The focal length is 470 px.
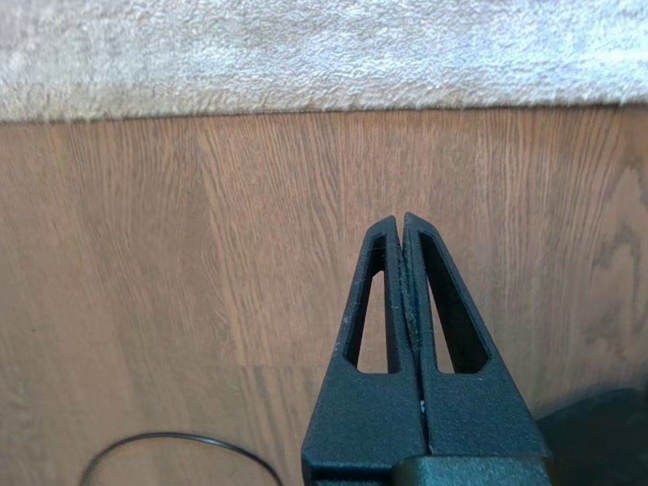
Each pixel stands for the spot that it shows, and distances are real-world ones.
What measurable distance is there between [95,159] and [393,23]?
0.985 feet

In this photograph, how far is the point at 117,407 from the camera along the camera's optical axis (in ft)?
1.92

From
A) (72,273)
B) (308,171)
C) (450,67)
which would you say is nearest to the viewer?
(450,67)

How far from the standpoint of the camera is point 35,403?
597 millimetres

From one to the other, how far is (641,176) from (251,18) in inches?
14.66

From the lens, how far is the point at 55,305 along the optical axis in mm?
533

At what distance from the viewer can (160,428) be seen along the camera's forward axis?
0.59 meters

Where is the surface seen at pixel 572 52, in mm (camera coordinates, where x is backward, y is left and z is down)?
(-363, -200, -153)

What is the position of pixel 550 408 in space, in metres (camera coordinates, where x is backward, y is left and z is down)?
(-0.521, -0.265, 0.194)

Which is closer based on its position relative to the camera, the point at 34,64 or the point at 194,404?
the point at 34,64

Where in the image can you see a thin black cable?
(174, 434)

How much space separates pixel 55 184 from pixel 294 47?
271mm

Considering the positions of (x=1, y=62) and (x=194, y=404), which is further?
(x=194, y=404)

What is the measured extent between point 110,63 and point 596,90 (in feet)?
1.33

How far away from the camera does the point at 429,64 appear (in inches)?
15.08

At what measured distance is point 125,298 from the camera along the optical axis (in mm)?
520

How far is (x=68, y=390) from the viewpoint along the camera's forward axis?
0.58m

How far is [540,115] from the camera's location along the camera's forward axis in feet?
1.31
